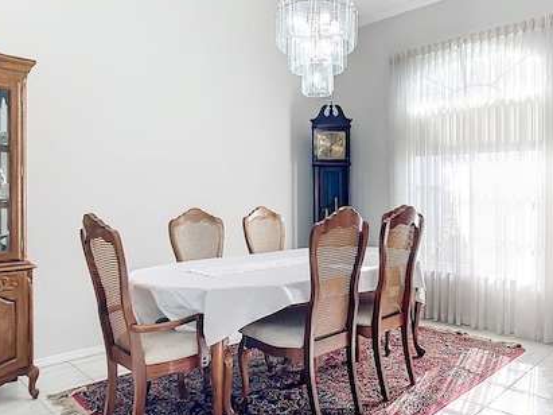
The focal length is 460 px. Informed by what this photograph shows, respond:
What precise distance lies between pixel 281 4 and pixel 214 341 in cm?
225

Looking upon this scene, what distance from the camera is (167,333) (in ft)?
7.70

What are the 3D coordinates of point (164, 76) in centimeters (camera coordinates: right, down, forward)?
(-95, -113, 400)

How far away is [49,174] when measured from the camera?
134 inches

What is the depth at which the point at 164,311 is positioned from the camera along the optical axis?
2281 mm

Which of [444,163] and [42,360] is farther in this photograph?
[444,163]

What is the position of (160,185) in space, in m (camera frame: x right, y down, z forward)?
(-0.98, -0.19, 3.98)

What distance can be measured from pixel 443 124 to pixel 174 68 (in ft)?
8.22

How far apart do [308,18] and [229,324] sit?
2.05 m

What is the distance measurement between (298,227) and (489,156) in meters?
2.11

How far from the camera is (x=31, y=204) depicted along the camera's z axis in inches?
131

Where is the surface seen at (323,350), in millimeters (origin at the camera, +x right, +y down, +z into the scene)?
(243, 727, 2319)

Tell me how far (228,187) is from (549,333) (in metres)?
3.07

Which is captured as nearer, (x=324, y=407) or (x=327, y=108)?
(x=324, y=407)

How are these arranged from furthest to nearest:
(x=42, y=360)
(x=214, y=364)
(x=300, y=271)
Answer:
(x=42, y=360) > (x=300, y=271) > (x=214, y=364)

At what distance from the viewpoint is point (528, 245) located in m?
3.70

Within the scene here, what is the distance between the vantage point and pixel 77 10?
3510 mm

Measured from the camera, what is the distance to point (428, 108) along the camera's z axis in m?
4.36

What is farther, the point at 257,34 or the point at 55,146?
the point at 257,34

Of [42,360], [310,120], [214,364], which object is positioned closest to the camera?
[214,364]

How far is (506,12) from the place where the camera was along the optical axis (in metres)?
3.86

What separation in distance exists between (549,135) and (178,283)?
3107 mm

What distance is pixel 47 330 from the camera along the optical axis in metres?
3.43
